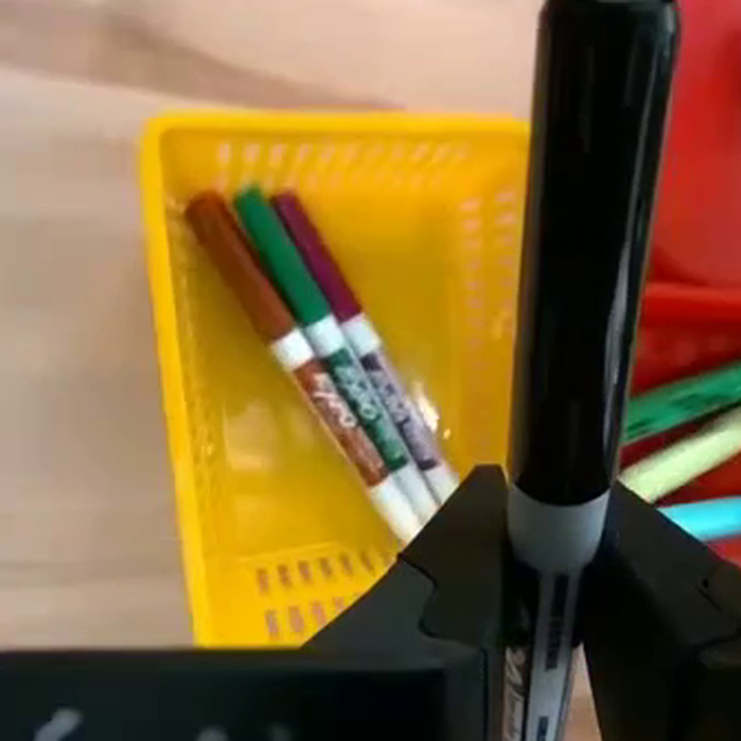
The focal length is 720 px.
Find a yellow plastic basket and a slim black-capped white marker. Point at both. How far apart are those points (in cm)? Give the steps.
Yellow plastic basket: at (404, 178), depth ≈ 23.8 cm
Slim black-capped white marker: at (606, 43), depth ≈ 5.5 cm
Offset across the image ≈ 5.4 cm
Depth offset = 23.8 − 5.5 = 18.3 cm
Total distance = √(offset across the image² + depth offset²) = √(5.4² + 18.3²) = 19.1 cm
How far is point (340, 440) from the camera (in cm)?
24.0
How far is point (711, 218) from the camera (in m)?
0.28
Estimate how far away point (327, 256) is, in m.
0.24
